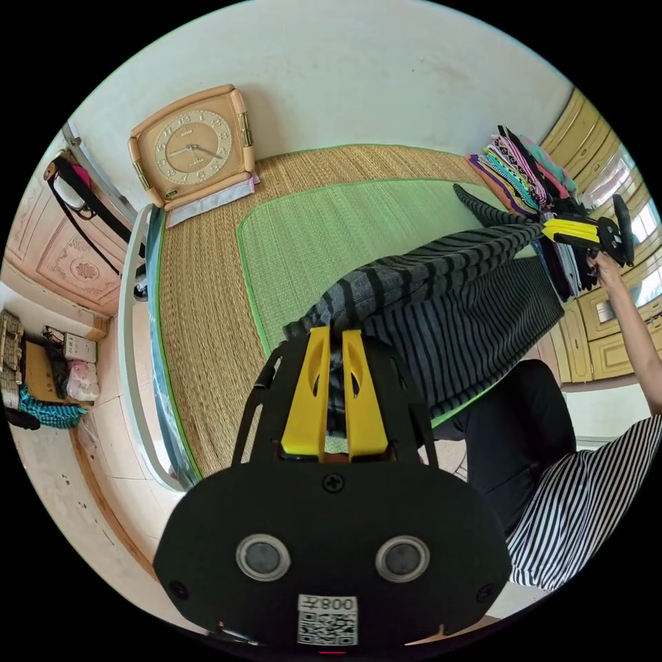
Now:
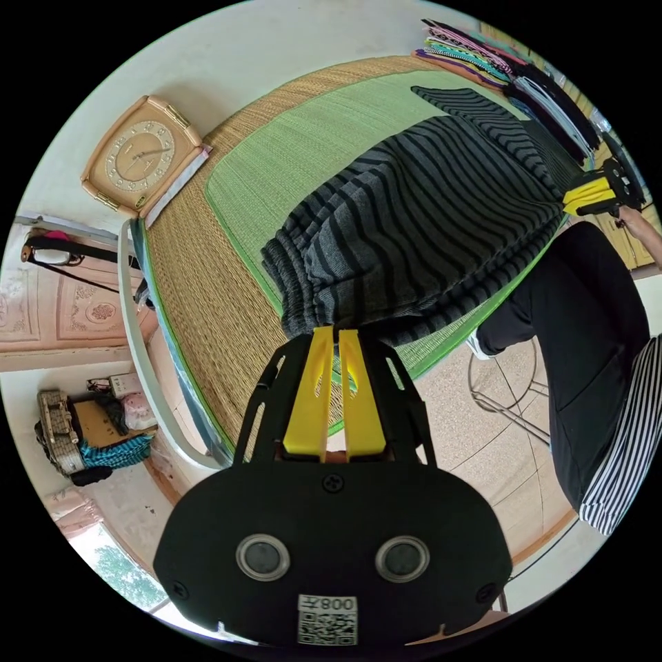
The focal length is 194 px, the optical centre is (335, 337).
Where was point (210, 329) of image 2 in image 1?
[206, 373]
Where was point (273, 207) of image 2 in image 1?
[297, 289]
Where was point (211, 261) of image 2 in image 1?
[224, 310]
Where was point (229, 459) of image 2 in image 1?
[193, 486]
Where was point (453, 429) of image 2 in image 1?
hidden
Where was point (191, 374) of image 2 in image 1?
[174, 402]
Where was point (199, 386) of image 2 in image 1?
[180, 417]
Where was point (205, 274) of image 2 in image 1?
[215, 320]
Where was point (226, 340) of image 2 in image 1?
[220, 390]
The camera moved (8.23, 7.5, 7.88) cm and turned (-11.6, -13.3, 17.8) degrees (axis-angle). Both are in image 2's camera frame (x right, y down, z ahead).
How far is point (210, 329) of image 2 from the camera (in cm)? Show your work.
Same point in image 1: (206, 373)
Lens distortion: too large to triangulate
Estimated depth ≈ 31.7 cm
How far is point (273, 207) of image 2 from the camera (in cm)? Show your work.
Same point in image 1: (297, 289)
Lens distortion: too large to triangulate
Estimated depth ≈ 29.1 cm
